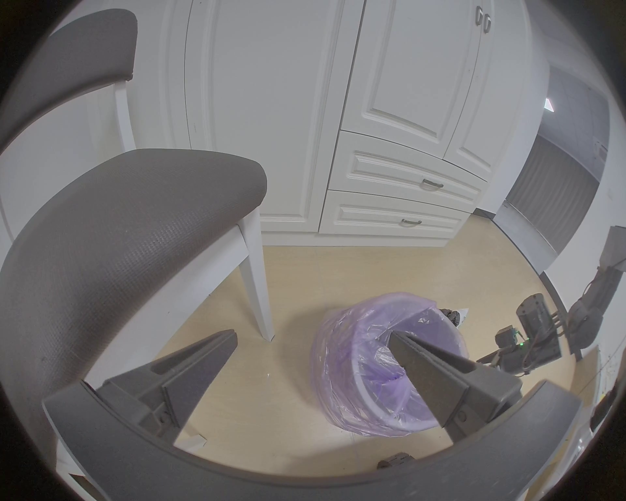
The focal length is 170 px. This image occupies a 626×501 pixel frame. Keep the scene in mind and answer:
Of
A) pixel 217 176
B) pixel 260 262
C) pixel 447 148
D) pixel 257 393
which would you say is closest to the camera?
pixel 217 176

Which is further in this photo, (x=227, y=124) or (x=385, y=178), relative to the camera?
(x=385, y=178)

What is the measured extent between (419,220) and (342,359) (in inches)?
26.90

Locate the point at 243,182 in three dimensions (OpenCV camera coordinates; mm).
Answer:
(-49, -49, 111)

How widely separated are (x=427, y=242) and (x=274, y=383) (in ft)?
3.027

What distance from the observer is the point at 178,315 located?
0.104m

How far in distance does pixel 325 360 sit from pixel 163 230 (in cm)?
26.0

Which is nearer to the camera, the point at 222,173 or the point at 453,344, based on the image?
the point at 222,173

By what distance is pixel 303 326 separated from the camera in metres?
0.470

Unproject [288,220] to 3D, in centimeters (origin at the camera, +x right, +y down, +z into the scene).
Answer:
(-8.5, -10.7, 58.8)

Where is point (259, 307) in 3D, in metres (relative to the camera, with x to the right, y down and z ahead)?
(-0.089, 0.094, 0.266)

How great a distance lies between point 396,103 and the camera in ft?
1.106

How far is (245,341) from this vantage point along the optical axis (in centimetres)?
41.1

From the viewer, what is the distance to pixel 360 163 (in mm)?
463

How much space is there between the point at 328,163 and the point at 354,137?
10.5 cm

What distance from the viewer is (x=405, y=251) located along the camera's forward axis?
2.549ft

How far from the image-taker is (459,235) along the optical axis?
1024 mm

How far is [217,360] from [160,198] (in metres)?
0.099

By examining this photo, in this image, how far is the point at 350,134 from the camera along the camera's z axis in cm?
39.8

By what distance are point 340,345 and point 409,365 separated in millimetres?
192

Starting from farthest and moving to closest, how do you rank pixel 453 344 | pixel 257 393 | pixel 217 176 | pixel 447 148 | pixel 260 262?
1. pixel 447 148
2. pixel 257 393
3. pixel 453 344
4. pixel 260 262
5. pixel 217 176

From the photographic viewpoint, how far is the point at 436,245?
0.832 meters

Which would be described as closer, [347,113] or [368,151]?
[347,113]
